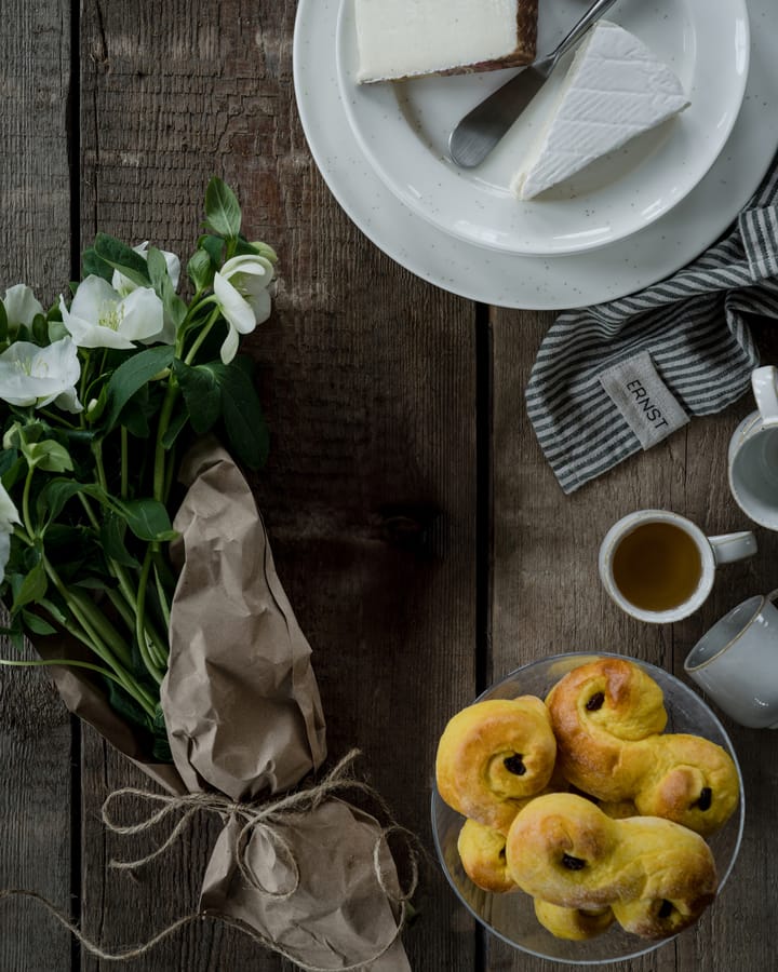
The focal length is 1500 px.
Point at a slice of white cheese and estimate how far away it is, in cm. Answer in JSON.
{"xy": [600, 107], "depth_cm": 76.3}
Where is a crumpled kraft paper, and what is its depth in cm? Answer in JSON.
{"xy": [236, 647], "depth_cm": 76.4}
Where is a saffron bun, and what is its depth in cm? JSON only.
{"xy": [612, 864], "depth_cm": 72.7}
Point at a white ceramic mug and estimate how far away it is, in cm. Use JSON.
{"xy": [666, 563], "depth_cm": 83.7}
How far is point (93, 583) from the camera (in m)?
0.781
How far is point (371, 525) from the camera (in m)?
0.850
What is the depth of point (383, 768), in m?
0.851
